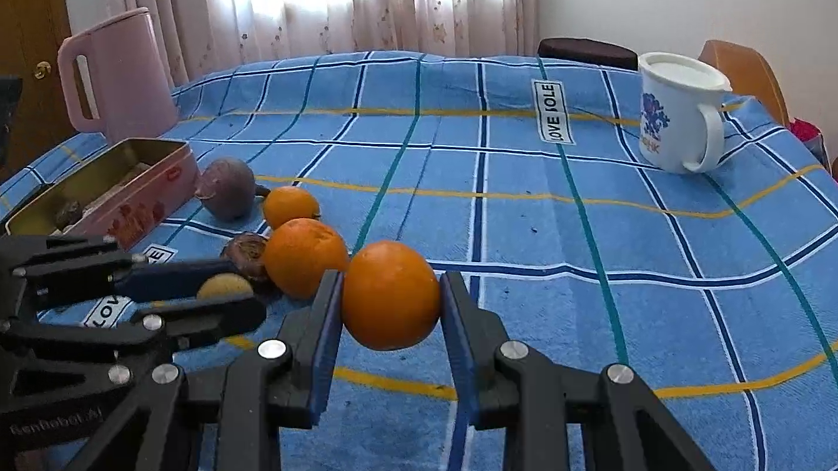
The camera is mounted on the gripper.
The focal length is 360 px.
Out of the orange at (389, 287) and the dark wrinkled fruit at (226, 187), which is the smaller object in actual size? the orange
What vertical direction in the picture is the white mug from the orange at (389, 287), up or down? up
In the camera view, which way is the white mug from the orange at (389, 287): left or right? right
In this wrist-camera shot, is the pink jug to the right or the left of the orange at (389, 287)? left
Going by the photo, to move the dark wrinkled fruit at (226, 187) to where the orange at (389, 287) is, would you go right or left? right
is the pink jug closer to the camera than the dark wrinkled fruit at (226, 187) or farther? one word please farther
In screen terms, is the white mug up or down from the dark wrinkled fruit at (226, 187)? up
in the photo, does the dark wrinkled fruit at (226, 187) have to go down or up to get to the pink jug? up
